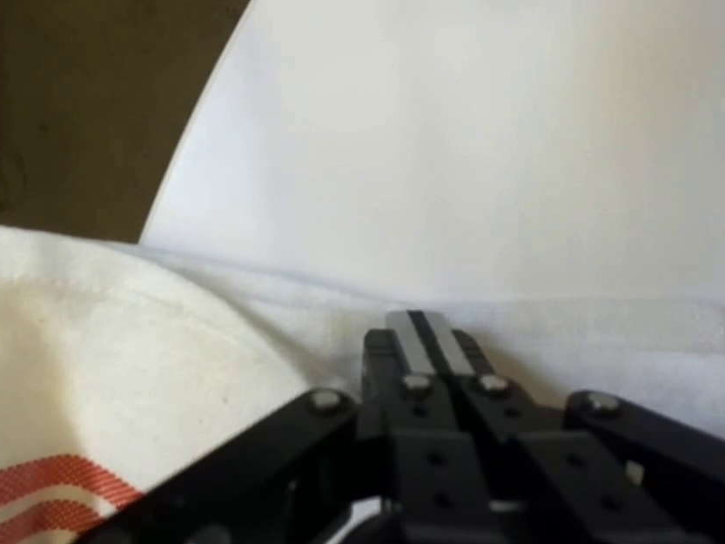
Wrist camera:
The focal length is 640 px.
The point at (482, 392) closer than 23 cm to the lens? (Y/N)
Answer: Y.
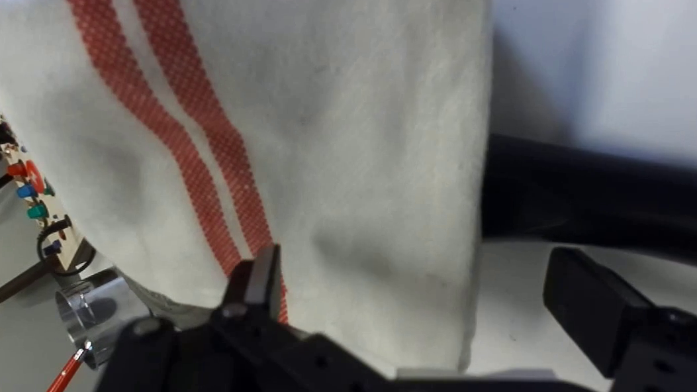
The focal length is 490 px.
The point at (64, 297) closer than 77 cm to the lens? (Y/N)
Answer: Y.
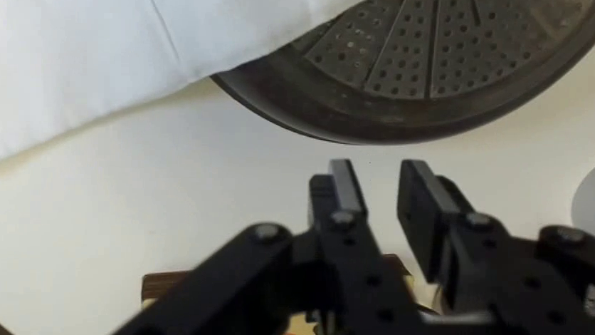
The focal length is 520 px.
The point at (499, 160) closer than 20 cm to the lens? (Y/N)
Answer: N.
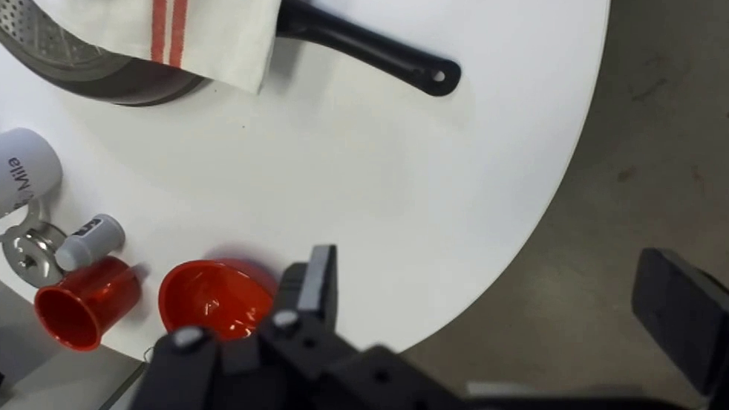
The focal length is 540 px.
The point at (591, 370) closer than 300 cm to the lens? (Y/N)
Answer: Y.
